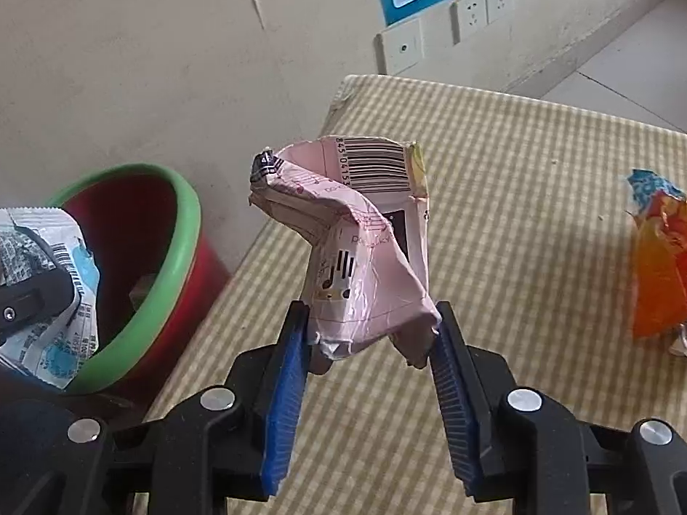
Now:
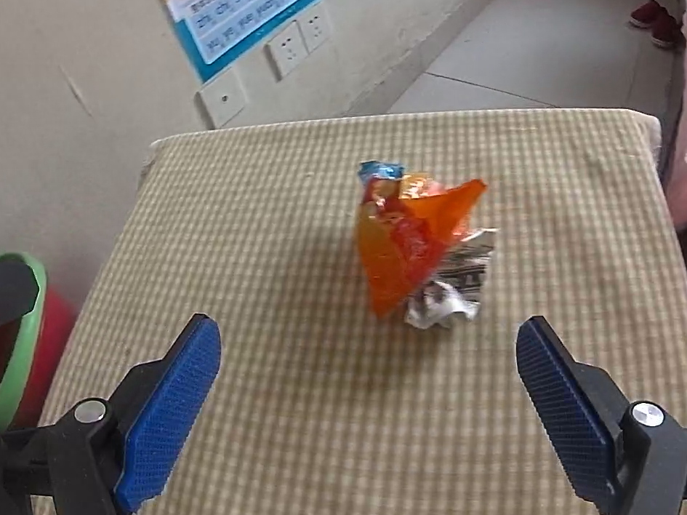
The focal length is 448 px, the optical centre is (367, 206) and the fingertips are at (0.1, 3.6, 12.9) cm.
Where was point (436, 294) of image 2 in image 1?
out of view
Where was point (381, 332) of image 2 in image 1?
[636, 353]
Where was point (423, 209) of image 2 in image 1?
out of view
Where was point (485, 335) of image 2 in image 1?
out of view
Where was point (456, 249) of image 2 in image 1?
out of view
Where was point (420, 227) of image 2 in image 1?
out of view
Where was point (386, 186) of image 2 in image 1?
[671, 204]
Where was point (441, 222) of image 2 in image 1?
out of view
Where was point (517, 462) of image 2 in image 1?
out of view
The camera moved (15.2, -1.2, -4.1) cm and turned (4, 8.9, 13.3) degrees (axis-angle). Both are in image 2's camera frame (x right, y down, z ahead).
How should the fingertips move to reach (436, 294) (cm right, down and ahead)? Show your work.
Same point in image 1: out of view, so can't triangulate
Depth by eye ≈ 28.5 cm
Right of the camera ≈ 4.5 cm
Down from the camera ≈ 5.7 cm
Offset = (right, down, depth) - fingertips = (4.5, 5.7, 28.5) - (0.1, 3.6, 12.9) = (4.4, 2.1, 15.6) cm
If I closed now, would that point be between the fingertips? no
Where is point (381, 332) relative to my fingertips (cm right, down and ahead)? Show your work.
Same point in image 1: (636, 353)
Lens distortion: too large to triangulate
Depth by eye ≈ 31.3 cm
Right of the camera ≈ 1.0 cm
Down from the camera ≈ 9.0 cm
Offset = (right, down, depth) - fingertips = (1.0, 9.0, 31.3) - (0.1, 3.6, 12.9) = (0.9, 5.4, 18.4) cm
If I closed now, would that point be between the fingertips? no
